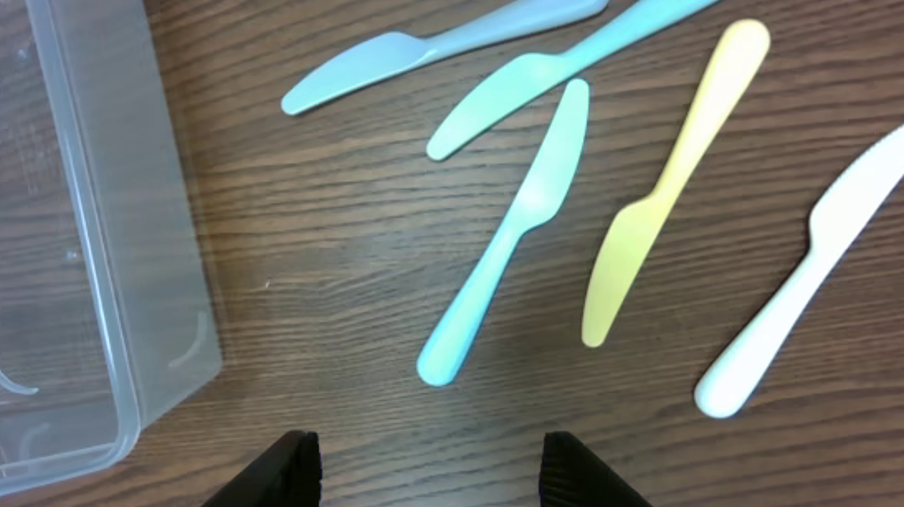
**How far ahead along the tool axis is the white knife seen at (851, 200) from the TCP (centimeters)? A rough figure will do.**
17 centimeters.

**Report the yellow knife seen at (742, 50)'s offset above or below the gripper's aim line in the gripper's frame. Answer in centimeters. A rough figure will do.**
6 centimeters up.

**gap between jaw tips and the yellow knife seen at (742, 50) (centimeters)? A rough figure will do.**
26 centimeters.

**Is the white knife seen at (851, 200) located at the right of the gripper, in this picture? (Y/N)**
Y.

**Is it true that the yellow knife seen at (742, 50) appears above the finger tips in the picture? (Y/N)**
Y.

